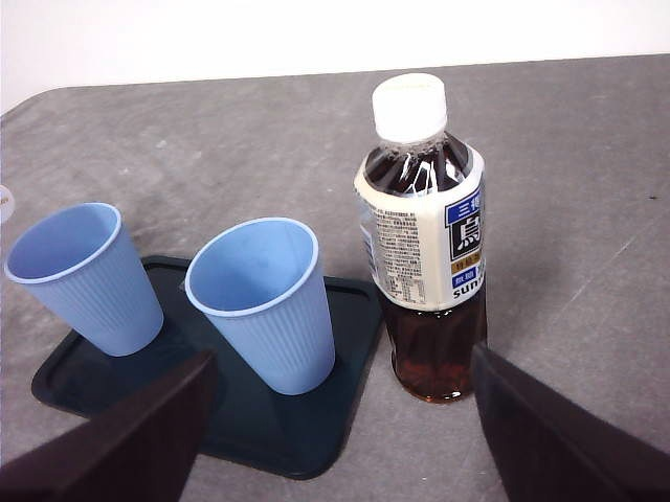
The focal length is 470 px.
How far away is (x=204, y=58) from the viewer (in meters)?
0.752

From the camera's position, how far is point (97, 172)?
0.628 m

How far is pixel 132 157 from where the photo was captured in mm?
640

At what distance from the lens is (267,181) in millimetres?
538

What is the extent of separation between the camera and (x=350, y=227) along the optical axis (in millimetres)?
455

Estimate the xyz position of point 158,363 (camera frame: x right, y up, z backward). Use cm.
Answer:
(-14.6, -9.0, -37.4)

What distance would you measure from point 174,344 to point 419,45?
1.661ft

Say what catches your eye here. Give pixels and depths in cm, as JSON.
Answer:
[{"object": "dark tea bottle", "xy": [424, 246], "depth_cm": 21.5}, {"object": "tray", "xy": [273, 429], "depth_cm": 31.5}]

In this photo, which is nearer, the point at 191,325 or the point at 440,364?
the point at 440,364

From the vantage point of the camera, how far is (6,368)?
0.405 m

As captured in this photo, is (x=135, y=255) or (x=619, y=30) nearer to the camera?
(x=135, y=255)

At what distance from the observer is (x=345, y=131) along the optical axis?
0.587m

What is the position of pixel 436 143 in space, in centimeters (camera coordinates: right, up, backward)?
(4.0, 4.5, -20.2)

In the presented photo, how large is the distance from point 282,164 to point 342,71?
9.17 inches

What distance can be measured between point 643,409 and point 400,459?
15.0 centimetres

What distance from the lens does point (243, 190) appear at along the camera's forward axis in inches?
21.05

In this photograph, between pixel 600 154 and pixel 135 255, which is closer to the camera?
pixel 135 255

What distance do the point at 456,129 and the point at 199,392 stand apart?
0.495 m
